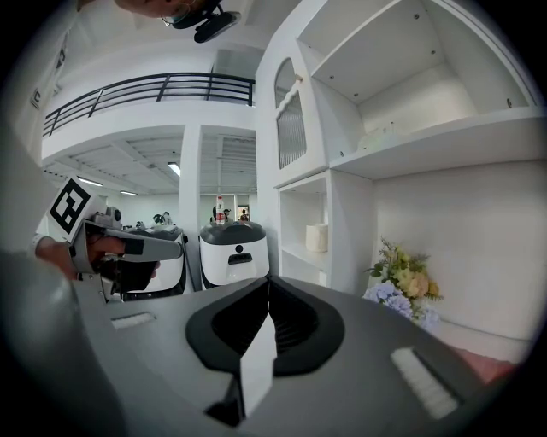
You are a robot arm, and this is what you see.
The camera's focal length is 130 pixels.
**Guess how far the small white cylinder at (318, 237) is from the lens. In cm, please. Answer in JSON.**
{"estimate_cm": 41}

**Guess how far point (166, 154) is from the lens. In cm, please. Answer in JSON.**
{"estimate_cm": 217}

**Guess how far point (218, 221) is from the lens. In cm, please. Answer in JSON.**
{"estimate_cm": 100}

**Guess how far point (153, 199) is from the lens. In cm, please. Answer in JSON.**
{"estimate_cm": 414}

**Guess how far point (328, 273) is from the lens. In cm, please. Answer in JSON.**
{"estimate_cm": 30}

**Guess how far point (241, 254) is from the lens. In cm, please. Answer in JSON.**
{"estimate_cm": 86}

